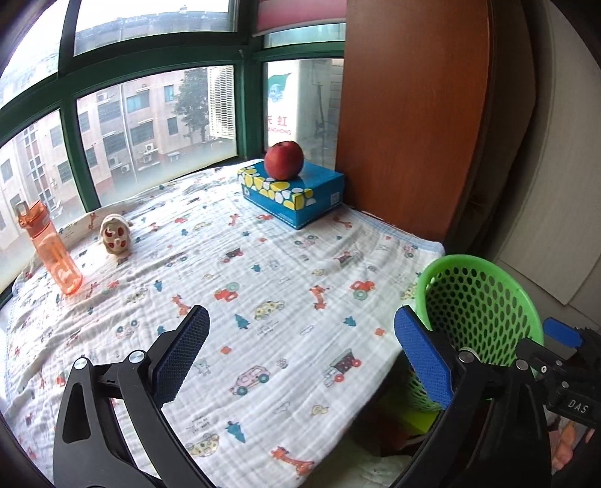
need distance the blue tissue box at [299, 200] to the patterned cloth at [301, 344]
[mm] 268 mm
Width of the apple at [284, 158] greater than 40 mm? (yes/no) yes
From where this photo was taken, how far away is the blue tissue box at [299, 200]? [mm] 443 mm
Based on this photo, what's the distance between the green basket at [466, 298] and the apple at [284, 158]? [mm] 475 mm
